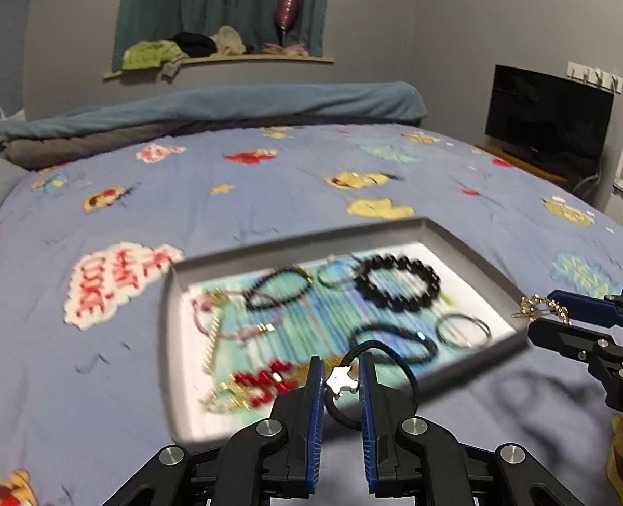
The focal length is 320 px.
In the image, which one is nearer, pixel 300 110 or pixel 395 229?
pixel 395 229

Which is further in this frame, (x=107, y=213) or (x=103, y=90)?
(x=103, y=90)

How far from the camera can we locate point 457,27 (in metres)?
1.66

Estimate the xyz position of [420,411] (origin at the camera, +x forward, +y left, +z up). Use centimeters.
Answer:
(18.5, -7.1, -10.5)

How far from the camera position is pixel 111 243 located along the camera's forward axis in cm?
38.1

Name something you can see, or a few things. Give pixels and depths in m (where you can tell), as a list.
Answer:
- clip [546,310]
- small white star charm [342,380]
- shallow grey tray [302,241]: 0.328 m

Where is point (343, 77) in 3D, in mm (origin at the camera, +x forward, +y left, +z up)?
(2171, -209, 1350)

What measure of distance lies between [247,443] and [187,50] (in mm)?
2356

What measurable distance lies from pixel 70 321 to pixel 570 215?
2.753ft

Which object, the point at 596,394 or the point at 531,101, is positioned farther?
the point at 531,101

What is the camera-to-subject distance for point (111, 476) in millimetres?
138

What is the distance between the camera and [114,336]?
24.2 centimetres

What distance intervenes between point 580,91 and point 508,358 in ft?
4.96

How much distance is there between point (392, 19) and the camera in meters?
1.98

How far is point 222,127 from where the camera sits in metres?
1.02

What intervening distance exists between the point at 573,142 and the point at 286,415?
1.63 m

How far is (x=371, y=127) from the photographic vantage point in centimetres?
109.1

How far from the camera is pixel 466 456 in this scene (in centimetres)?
5.8
